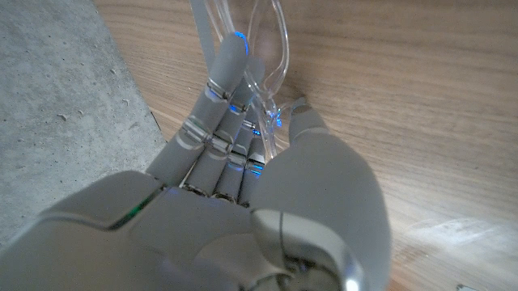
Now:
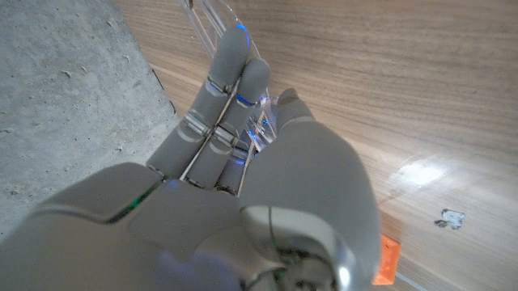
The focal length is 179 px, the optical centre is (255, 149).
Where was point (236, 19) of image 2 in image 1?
hidden
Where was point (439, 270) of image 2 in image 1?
out of view
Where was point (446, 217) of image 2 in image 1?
out of view
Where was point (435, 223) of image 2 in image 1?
out of view
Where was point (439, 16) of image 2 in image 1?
[429, 94]
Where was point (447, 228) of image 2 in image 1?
out of view
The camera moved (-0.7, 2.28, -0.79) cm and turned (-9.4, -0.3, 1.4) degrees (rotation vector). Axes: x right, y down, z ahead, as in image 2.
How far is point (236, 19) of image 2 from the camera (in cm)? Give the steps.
Same point in image 1: hidden, so can't triangulate
Depth ≈ 17.3 cm
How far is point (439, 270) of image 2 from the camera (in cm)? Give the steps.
Same point in image 1: out of view, so can't triangulate
Depth ≈ 25.0 cm
